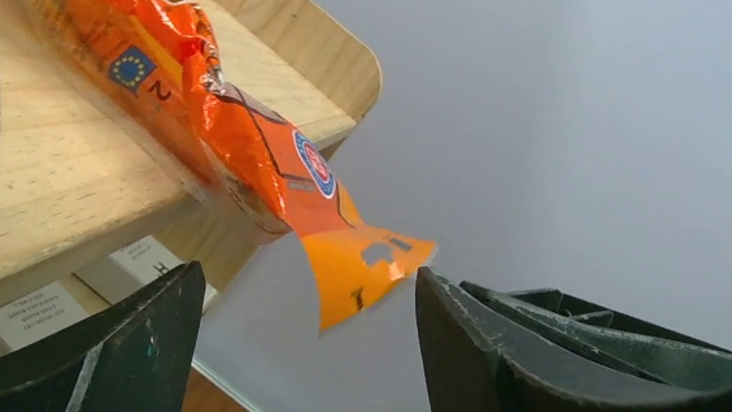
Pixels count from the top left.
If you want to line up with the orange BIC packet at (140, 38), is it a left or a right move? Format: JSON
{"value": "left"}
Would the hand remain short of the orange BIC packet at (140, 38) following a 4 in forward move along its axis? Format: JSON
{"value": false}
